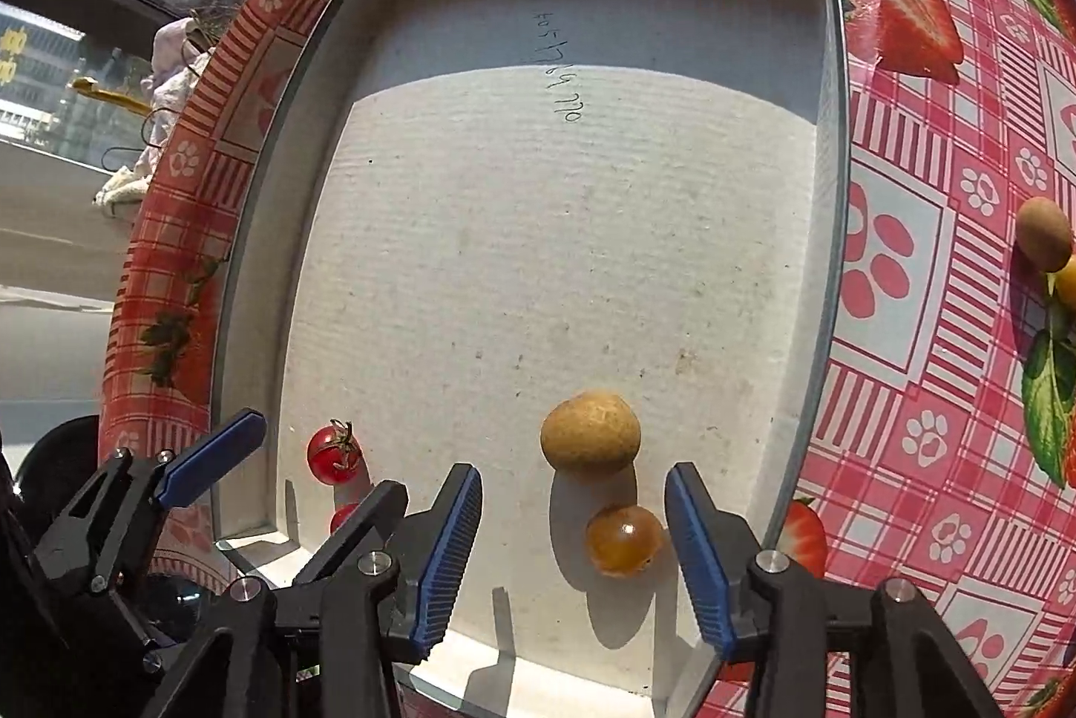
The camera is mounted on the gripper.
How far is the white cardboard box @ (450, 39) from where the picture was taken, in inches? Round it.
6 inches
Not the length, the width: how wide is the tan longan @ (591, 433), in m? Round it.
0.03 meters
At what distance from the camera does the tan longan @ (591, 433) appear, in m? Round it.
0.12 meters
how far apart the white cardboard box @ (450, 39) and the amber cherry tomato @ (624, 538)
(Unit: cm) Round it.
20 centimeters
